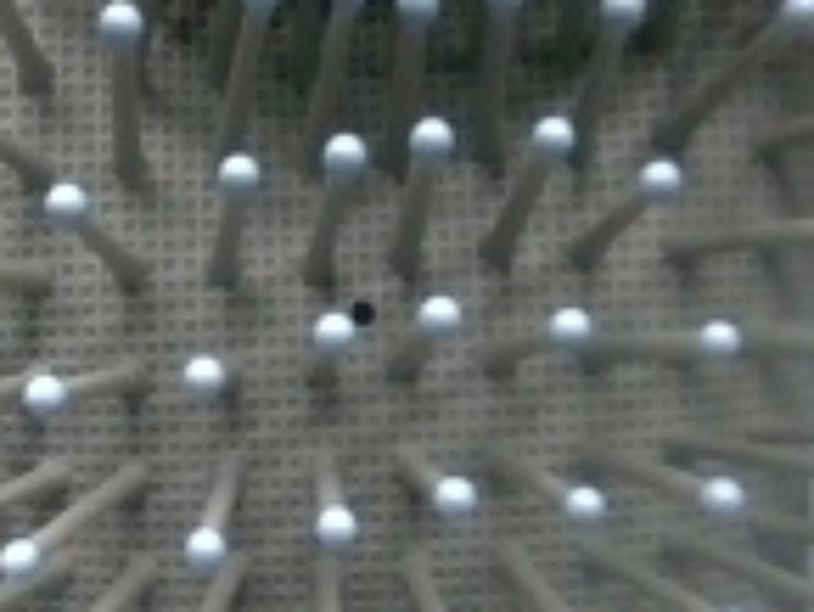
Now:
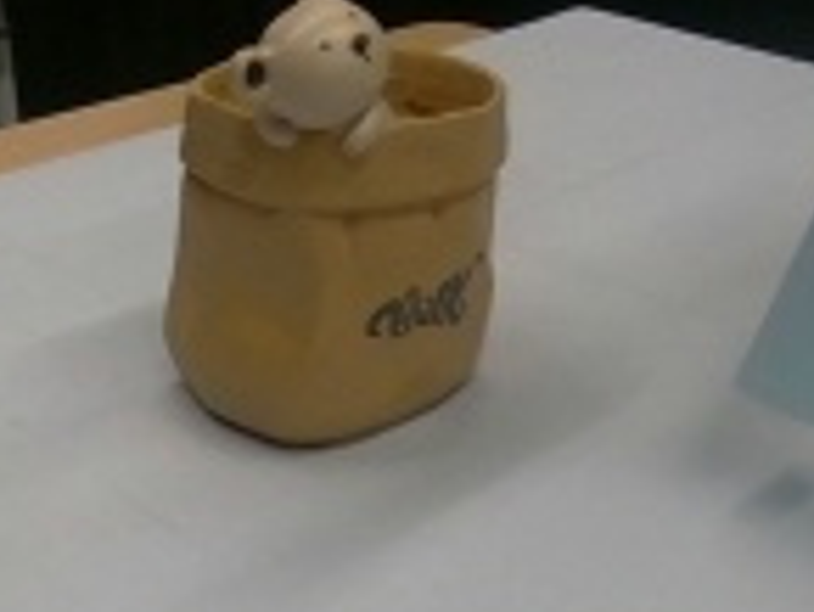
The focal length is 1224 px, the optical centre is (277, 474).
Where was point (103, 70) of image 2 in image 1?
hidden
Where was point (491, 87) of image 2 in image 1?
hidden
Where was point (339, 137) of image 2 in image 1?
out of view
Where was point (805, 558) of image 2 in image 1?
out of view
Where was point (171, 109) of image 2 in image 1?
out of view
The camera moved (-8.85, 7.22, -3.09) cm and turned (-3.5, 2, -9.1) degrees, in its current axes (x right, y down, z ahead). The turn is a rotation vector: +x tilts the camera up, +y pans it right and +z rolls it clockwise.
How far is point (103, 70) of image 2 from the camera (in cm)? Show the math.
In image 1: hidden, so can't triangulate
Depth: about 205.7 cm
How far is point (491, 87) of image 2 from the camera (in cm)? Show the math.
In image 1: hidden, so can't triangulate
Depth: about 29.2 cm
